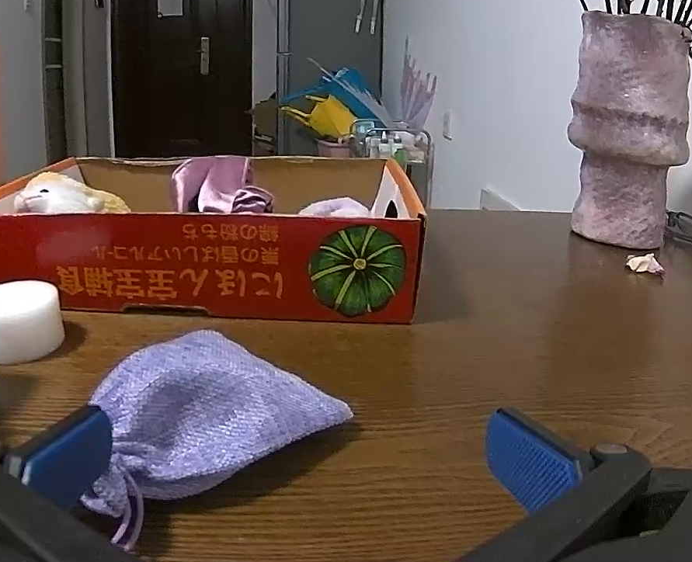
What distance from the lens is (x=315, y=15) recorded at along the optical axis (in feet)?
9.32

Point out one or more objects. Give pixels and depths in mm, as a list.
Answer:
- vase (628,136): 513 mm
- pouch (207,407): 223 mm

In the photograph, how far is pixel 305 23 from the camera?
284.8cm

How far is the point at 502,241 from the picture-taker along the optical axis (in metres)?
0.56

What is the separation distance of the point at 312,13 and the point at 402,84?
0.73m

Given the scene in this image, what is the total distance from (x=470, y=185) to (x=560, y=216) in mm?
1079

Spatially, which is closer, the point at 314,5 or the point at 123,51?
the point at 314,5

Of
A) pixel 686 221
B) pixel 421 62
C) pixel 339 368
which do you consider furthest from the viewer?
pixel 421 62

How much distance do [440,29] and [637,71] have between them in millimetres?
1595

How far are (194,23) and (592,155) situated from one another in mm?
4534

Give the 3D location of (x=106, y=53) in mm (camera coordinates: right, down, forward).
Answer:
(-1954, -1897, 4231)

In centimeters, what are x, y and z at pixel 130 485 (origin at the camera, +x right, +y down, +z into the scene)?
(-7.6, 7.3, 18.7)

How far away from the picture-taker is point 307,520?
0.21 meters

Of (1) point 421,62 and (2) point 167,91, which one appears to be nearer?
(1) point 421,62

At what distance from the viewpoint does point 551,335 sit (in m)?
0.37

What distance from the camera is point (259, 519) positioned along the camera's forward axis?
206 millimetres

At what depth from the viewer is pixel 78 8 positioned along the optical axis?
3501 mm

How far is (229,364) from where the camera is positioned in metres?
0.24
